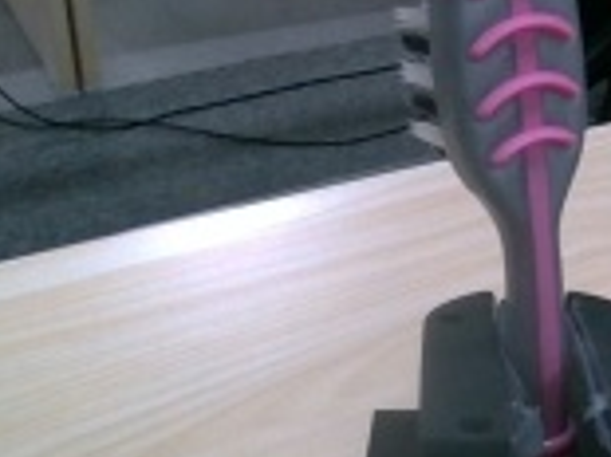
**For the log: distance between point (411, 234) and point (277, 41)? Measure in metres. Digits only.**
1.337

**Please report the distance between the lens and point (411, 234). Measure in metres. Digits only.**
0.400

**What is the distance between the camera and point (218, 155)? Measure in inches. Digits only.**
56.3

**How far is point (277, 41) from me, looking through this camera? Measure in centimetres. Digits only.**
168.6

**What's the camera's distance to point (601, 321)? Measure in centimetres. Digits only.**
9.5

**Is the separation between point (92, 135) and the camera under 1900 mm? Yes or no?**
Yes

